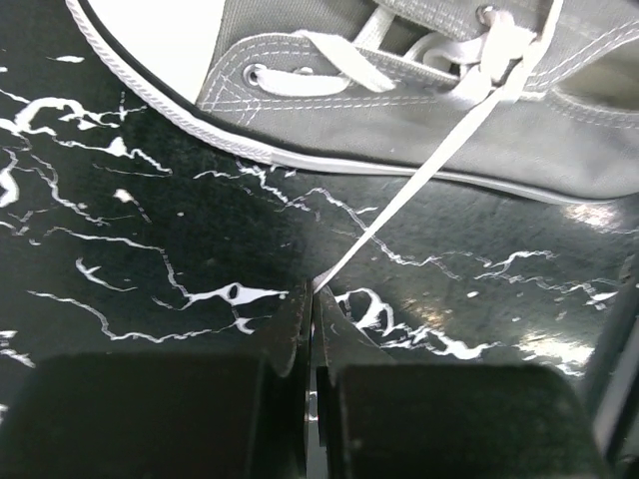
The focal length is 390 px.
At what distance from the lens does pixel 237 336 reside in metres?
0.190

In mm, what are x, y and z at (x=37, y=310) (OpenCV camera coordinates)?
(-130, 31, 177)

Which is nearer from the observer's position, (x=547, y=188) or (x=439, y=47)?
(x=439, y=47)

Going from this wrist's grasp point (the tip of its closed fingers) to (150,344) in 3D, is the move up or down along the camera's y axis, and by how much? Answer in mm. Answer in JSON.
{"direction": "down", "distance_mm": 29}

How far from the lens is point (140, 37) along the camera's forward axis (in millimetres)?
129

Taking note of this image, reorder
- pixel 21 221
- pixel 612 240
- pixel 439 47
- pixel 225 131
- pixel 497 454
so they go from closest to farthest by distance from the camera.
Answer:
pixel 497 454
pixel 439 47
pixel 225 131
pixel 21 221
pixel 612 240

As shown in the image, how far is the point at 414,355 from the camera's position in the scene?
0.668 ft

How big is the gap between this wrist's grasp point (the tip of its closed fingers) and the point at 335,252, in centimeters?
4.3

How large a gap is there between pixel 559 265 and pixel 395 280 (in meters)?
0.090

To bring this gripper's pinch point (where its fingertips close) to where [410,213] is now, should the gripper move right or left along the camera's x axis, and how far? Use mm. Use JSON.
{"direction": "right", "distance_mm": 46}

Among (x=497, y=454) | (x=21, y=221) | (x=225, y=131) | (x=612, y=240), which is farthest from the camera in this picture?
(x=612, y=240)

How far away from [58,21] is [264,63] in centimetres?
9.9

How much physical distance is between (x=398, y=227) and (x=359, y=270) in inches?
1.13

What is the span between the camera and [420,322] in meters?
0.201

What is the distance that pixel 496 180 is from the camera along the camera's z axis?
0.166 m

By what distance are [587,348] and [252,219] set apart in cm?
19.8

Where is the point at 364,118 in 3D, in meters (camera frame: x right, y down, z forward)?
(0.017, -0.047, 0.147)

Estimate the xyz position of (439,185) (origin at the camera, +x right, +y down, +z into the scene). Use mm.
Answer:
(58, -28, 190)

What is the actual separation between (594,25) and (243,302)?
169 mm

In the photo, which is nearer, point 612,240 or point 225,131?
point 225,131

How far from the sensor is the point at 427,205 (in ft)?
0.626

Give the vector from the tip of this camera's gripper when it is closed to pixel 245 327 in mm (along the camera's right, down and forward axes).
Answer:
(-35, 22, 41)

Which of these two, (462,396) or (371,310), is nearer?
(462,396)

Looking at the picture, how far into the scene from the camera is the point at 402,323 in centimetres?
20.0

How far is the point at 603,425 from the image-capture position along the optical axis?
0.230 m

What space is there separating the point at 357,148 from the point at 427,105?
0.100 ft

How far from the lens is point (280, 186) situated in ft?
0.592
